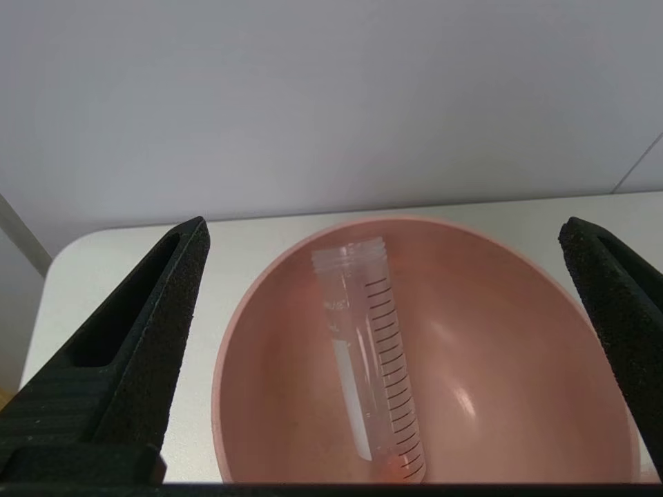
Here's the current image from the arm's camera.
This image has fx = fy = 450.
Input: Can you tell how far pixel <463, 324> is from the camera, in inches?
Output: 9 inches
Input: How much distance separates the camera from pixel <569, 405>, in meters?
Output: 0.18 meters
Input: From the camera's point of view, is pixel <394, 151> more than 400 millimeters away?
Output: no
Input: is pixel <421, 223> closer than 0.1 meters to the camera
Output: no
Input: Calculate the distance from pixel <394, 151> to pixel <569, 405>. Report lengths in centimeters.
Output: 16 centimeters
